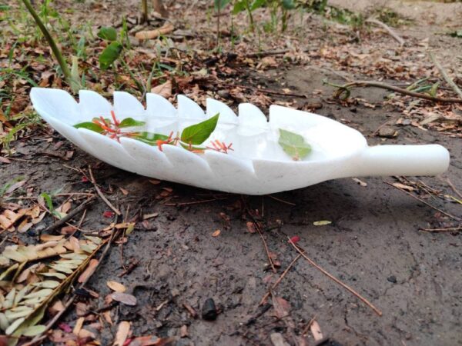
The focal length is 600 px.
In camera coordinates, the green leaf near 199,131 has a depth of 758 millimetres.
Between the small stick near 336,280 and the small green leaf near 148,138, the one that comes first in depth is the small stick.
The spot at 103,168 lies at roughly 855 millimetres from the camera.
The spot at 325,201 has a depth from the camera of 804 millimetres.
The actual distance between the small stick near 336,280 and the green leaf near 199,131 is close to 248 millimetres.
